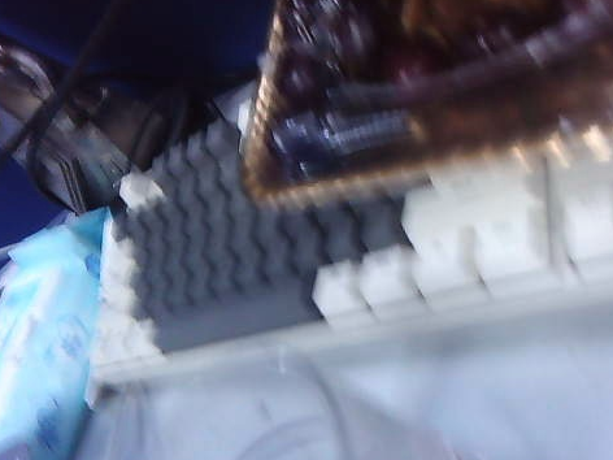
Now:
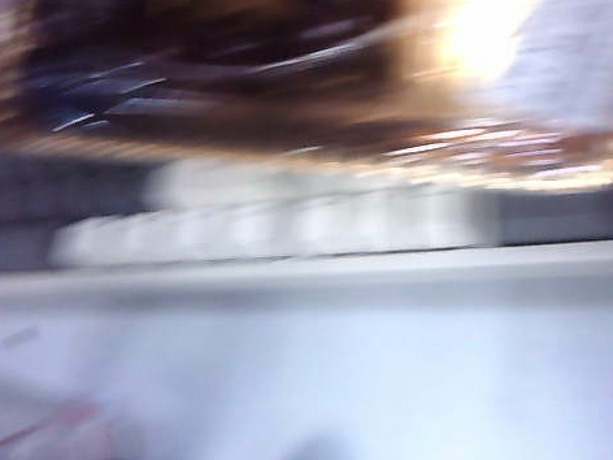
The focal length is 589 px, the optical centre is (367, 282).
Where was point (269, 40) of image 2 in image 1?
[520, 24]
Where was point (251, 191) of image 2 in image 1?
[507, 203]
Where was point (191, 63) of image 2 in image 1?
[433, 74]
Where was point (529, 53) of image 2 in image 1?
out of view
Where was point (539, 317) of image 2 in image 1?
out of view
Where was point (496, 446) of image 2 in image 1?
out of view
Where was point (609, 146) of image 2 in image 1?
out of view
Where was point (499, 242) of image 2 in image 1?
out of view
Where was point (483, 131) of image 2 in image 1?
out of view
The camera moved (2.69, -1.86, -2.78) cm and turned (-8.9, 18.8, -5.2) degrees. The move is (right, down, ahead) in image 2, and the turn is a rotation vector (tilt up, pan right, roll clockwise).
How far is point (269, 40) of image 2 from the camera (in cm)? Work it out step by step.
In image 1: (520, 24)
Lens distortion: small
Without the rotation = (520, 24) rotated by (8.9, -18.8, 5.2) degrees = (355, -74)
Disparity in y = -74 - 40 = -114 px
Pixels from centre = -74 - 282 = -356 px
Depth = (focal length * move down - pixels from centre * move ahead) / disparity = (589 * (-1.86) - (-356) * (-2.78)) / (-114) = (-1095.54 - 989.68) / (-114) = -2085.22 / (-114) = 18.3 cm
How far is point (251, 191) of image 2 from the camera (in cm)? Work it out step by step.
In image 1: (507, 203)
Lens distortion: small
Without the rotation = (507, 203) rotated by (8.9, -18.8, 5.2) degrees = (323, 114)
Disparity in y = 114 - 191 = -77 px
Pixels from centre = 114 - 282 = -168 px
Depth = (focal length * move down - pixels from centre * move ahead) / disparity = (589 * (-1.86) - (-168) * (-2.78)) / (-77) = (-1095.54 - 467.04) / (-77) = -1562.58 / (-77) = 20.3 cm
